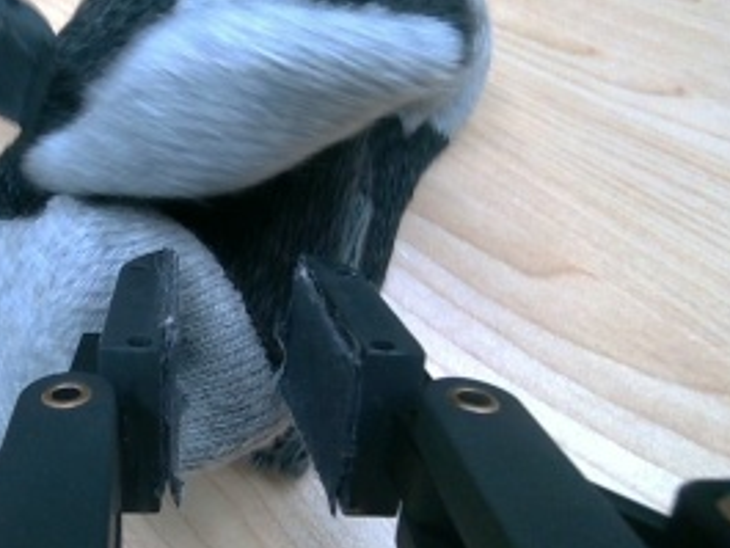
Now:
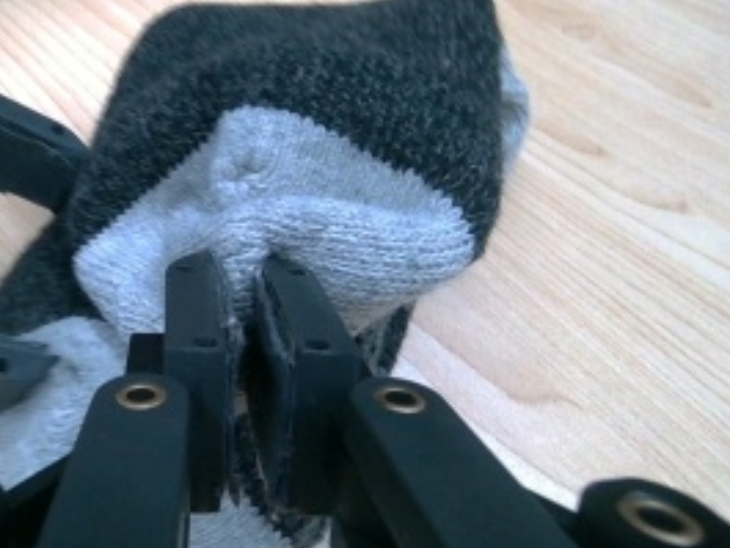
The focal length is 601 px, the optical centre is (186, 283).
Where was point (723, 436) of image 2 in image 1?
out of view
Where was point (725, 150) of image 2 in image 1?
[718, 37]
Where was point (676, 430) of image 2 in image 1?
[692, 289]
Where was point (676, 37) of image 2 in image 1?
out of view
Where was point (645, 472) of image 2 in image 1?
[665, 327]
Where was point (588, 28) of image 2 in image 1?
out of view
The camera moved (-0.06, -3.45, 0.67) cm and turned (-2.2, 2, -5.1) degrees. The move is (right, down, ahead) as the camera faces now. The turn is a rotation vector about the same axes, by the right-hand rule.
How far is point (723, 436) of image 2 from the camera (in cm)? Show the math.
In image 1: out of view, so can't triangulate
Depth by eye ≈ 16.9 cm
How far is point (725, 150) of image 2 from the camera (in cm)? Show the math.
In image 1: (718, 37)
Lens distortion: small
With the camera's turn undone = (718, 37) rotated by (2.2, -2, 5.1) degrees = (709, 65)
Parallax in y = 65 − 150 = -85 px
Pixels from centre = 65 − 283 = -218 px
Depth = (focal length × move down − pixels from centre × move ahead) ÷ parallax = (601 × (-3.45) − (-218) × 0.67) ÷ (-85) = (-2073.45 − (-146.06)) ÷ (-85) = -1927.39 ÷ (-85) = 22.7 cm
